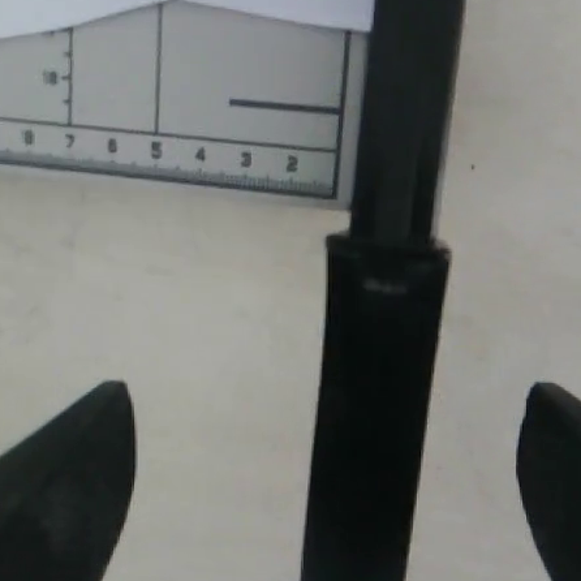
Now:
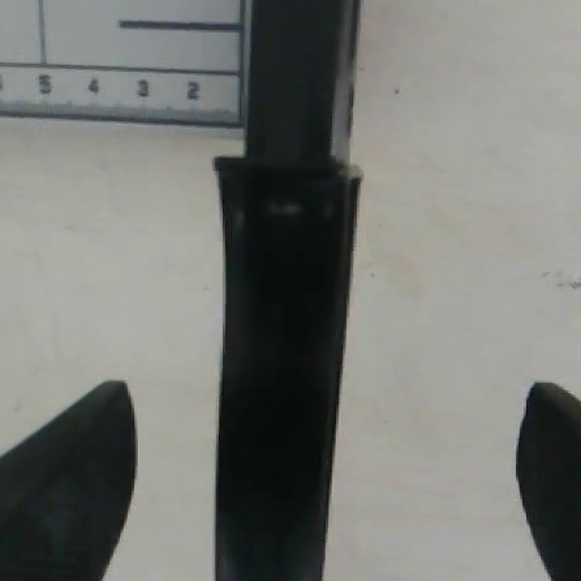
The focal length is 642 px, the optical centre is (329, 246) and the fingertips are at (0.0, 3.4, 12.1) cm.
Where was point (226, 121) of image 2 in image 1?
[319, 193]
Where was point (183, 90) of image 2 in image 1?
[282, 163]
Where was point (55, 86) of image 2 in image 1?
[165, 152]
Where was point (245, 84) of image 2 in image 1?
[346, 164]
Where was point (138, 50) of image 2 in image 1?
[245, 125]
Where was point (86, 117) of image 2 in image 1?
[190, 182]
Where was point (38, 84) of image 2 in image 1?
[150, 149]
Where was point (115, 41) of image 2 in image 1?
[224, 116]
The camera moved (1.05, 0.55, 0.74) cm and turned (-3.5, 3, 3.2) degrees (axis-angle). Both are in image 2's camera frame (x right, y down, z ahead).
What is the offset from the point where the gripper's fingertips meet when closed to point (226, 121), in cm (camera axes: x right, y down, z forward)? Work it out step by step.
Match in image 1: (319, 193)
Lens distortion: small
With the camera's turn undone = (319, 193) rotated by (3.5, -3, -3.2) degrees = (281, 155)
Shift in x = 281 - 226 = 55 px
Pixels from centre = 281 - 329 = -48 px
Depth = (focal length * move right - pixels from centre * move ahead) / shift = (642 * 1.05 - (-48) * 0.74) / 55 = (674.1 - (-35.52)) / 55 = 709.62 / 55 = 12.9 cm
Right of the camera = (x - centre x) * depth / focal length = (226 - 329) * 12.9 / 642 = -2.1 cm
Down from the camera = (y - centre y) * depth / focal length = (121 - 246) * 12.9 / 642 = -2.5 cm
Offset = (right, down, depth) - fingertips = (-2.1, -2.5, 12.9) - (0.0, 3.4, 12.1) = (-2.1, -5.9, 0.8) cm
Between the fingers? no
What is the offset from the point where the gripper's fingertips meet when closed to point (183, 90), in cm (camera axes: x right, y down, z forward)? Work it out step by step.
Match in image 1: (282, 163)
Lens distortion: small
With the camera's turn undone = (282, 163) rotated by (3.5, -3, -3.2) degrees = (242, 126)
Shift in x = 242 - 183 = 59 px
Pixels from centre = 242 - 329 = -87 px
Depth = (focal length * move right - pixels from centre * move ahead) / shift = (642 * 1.05 - (-87) * 0.74) / 59 = (674.1 - (-64.38)) / 59 = 738.48 / 59 = 12.5 cm
Right of the camera = (x - centre x) * depth / focal length = (183 - 329) * 12.5 / 642 = -2.8 cm
Down from the camera = (y - centre y) * depth / focal length = (90 - 246) * 12.5 / 642 = -3.0 cm
Offset = (right, down, depth) - fingertips = (-2.8, -3.0, 12.5) - (0.0, 3.4, 12.1) = (-2.8, -6.4, 0.4) cm
Between the fingers? no
